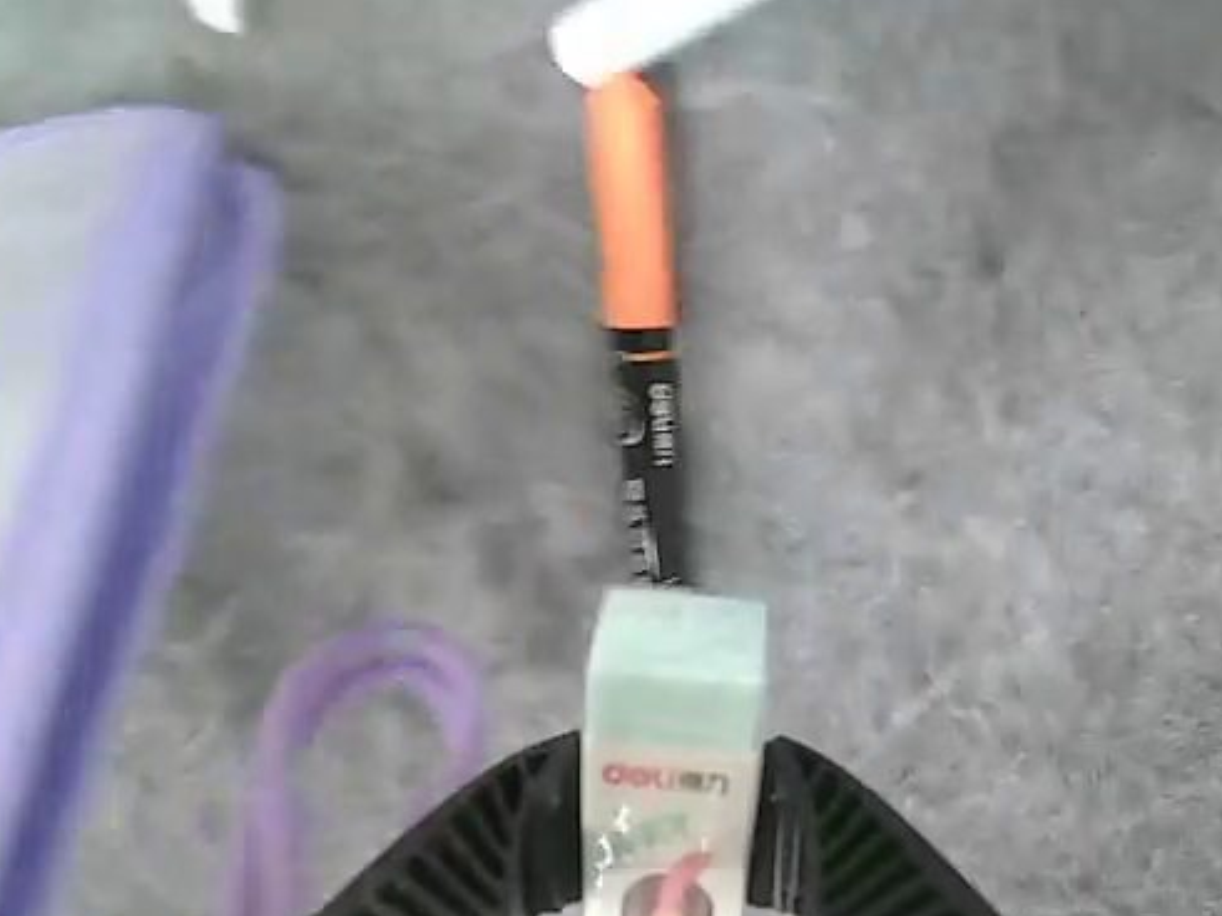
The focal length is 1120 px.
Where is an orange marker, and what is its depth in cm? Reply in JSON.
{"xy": [625, 105], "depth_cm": 18.9}
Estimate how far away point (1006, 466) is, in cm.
21.8
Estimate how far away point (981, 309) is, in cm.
20.8
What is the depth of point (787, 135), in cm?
19.9
